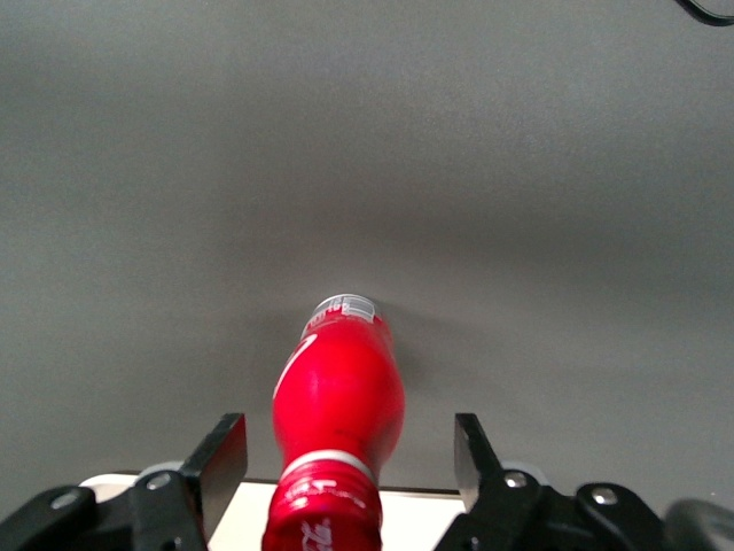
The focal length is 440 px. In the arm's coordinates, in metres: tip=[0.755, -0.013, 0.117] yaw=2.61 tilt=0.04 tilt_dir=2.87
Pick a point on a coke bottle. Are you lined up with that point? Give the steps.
Coke bottle: pixel (336, 397)
Where the gripper would land: (344, 428)
Gap right in the picture: about -0.002 m
Gap up in the picture: about 0.017 m
Picture right, in the arm's axes = (cos(yaw), sin(yaw)) = (cos(2.61), sin(2.61)) = (-0.862, 0.507)
Picture up, in the arm's axes = (-sin(yaw), cos(yaw)) = (-0.507, -0.862)
Move = gap right * picture right + gap up * picture up = -0.002 * (-0.862, 0.507) + 0.017 * (-0.507, -0.862) = (-0.007, -0.016) m
Goal = tip + move = (0.755, -0.013) + (-0.007, -0.016) = (0.748, -0.029) m
Length of the move = sqrt((-0.007)^2 + (-0.016)^2) = 0.017 m
Lined up (within 0.02 m)? 0.017 < 0.02, so yes
